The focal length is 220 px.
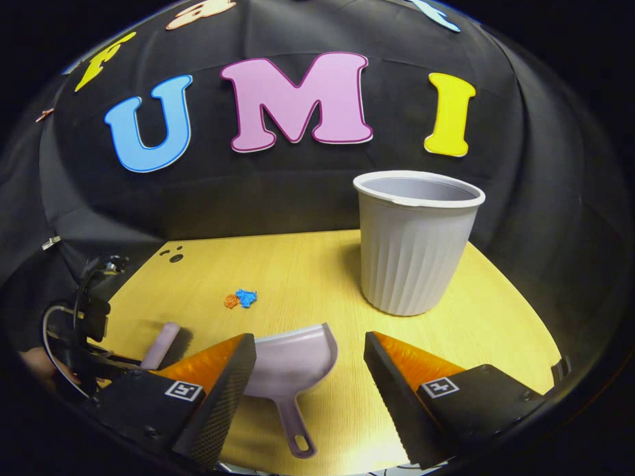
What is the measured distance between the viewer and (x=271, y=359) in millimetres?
296

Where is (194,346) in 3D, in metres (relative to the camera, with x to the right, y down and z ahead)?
(-0.227, 0.229, 0.308)

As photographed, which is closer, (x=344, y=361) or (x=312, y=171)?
(x=344, y=361)

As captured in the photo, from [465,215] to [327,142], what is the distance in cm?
40.5

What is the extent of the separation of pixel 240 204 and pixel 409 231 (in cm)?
51.0

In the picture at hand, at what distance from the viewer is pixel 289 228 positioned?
687mm

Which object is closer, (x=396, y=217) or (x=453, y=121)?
(x=396, y=217)

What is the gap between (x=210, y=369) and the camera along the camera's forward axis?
84 mm

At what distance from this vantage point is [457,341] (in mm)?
282

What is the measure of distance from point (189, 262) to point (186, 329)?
292mm

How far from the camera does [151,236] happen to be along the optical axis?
663mm

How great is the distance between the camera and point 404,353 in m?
0.102

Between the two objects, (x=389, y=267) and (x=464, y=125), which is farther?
(x=464, y=125)

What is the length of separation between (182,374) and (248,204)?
0.602 m

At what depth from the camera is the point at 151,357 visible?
21.1cm

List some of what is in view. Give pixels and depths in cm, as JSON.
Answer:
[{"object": "dustpan", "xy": [289, 367], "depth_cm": 28.1}, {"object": "ribbed white garbage bin", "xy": [415, 241], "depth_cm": 27.8}]

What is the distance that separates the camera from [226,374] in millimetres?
83

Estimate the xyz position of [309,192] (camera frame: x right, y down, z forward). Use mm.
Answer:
(-21, -148, 613)
